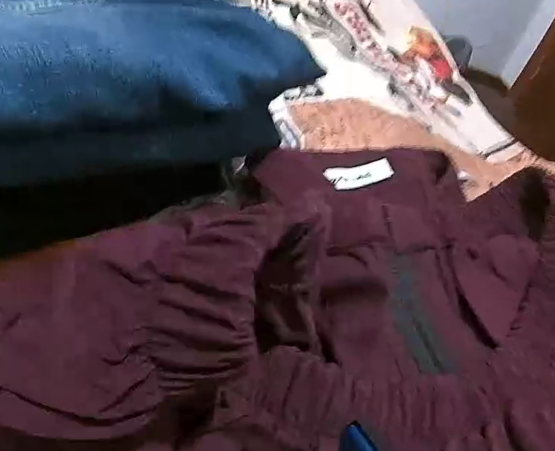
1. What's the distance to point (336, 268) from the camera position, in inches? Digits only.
9.3
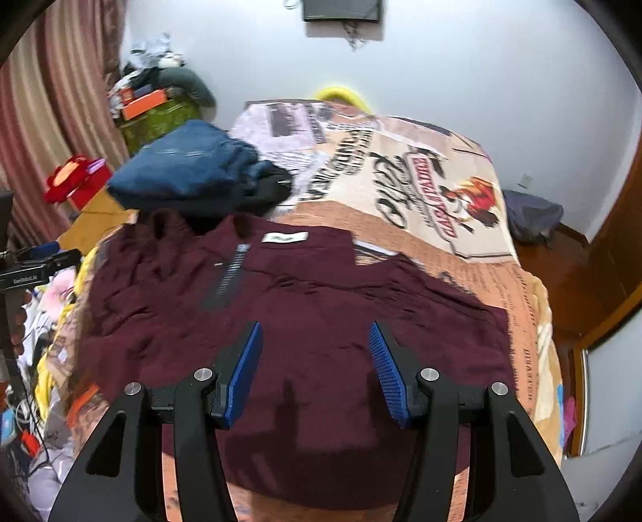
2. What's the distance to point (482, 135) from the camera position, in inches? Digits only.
40.0
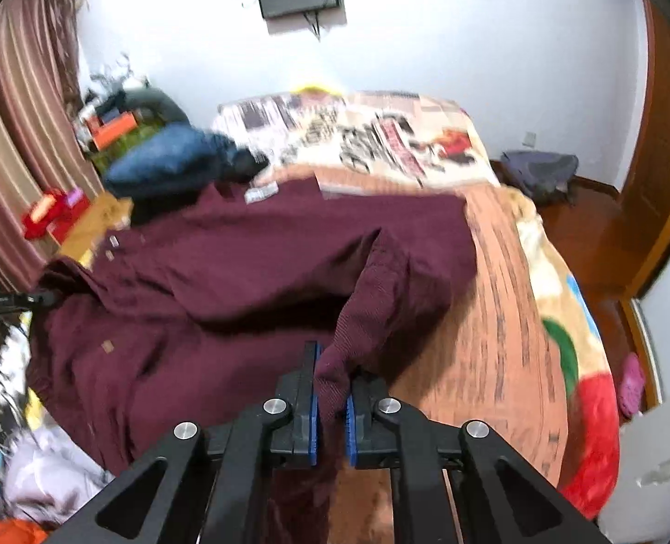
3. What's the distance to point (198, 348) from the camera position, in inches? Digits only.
8.1
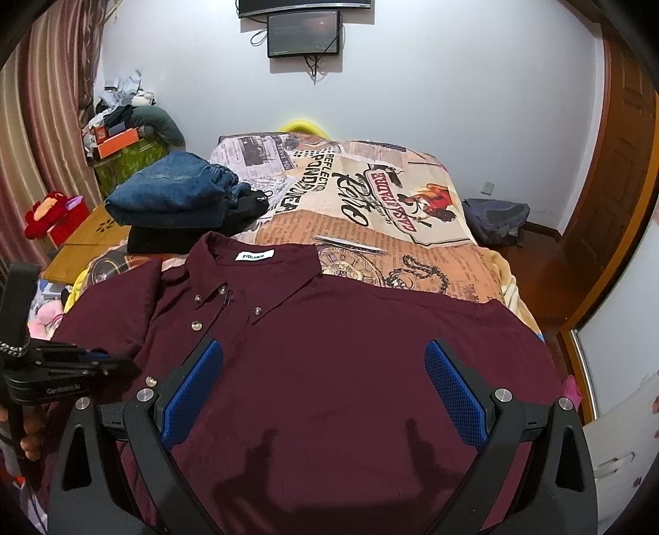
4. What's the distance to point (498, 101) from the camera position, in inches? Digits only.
38.0
